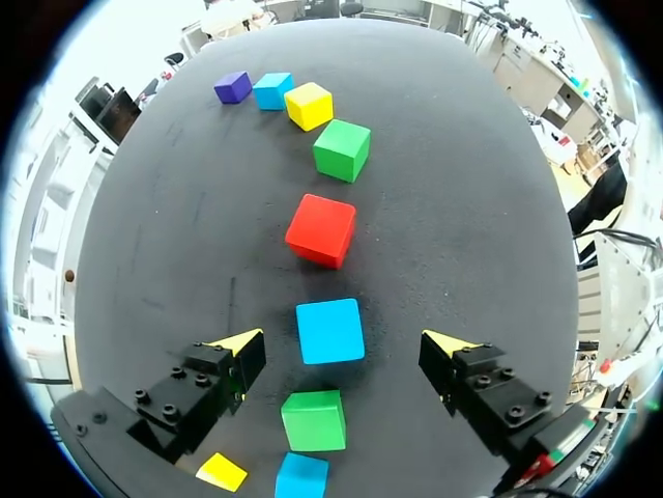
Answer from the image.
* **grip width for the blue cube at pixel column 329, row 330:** 0.031 m.
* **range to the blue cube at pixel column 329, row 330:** 0.101 m.
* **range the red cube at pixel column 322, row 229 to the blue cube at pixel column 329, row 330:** 0.051 m.
